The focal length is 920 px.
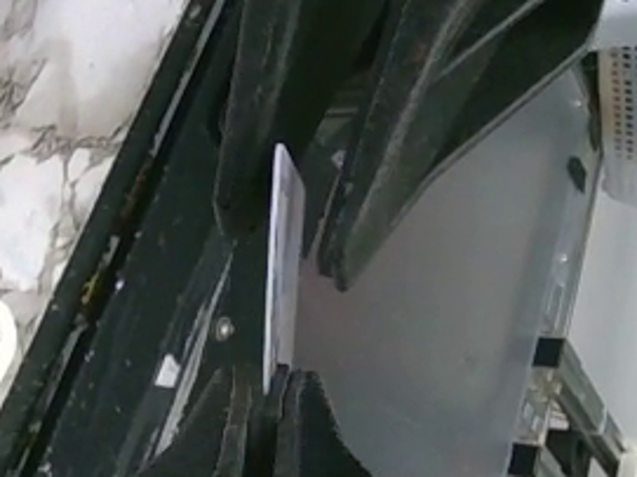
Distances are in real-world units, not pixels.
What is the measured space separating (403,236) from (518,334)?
0.245m

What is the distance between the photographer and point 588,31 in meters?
0.183

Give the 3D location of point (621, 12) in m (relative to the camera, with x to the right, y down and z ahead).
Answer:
(0.138, -0.103, 0.425)

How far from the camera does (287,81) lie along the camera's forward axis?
0.151 meters

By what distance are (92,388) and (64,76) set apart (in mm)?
138

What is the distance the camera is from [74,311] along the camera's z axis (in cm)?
40.1

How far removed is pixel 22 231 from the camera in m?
0.377

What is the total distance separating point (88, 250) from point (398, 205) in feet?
0.905

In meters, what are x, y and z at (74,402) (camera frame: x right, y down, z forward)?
(-0.107, 0.072, 0.402)

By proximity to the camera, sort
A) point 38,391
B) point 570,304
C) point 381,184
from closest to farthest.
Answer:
point 381,184 → point 38,391 → point 570,304

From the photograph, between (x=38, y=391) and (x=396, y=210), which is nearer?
(x=396, y=210)

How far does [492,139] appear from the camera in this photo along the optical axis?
0.785 meters

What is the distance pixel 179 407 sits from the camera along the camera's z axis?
45.6cm

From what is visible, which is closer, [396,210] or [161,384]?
[396,210]

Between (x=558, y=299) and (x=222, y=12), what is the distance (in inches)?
22.32

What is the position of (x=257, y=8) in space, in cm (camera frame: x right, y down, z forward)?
(-1.0, -3.7, 15.1)

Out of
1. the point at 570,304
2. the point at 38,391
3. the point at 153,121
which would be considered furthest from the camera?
the point at 570,304

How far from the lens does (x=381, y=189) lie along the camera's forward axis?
0.490 ft

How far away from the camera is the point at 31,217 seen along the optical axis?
0.382m

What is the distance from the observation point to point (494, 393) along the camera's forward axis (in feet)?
2.617

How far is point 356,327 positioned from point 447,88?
451mm

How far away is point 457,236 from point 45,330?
1.348ft

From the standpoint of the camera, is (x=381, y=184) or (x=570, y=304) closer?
(x=381, y=184)
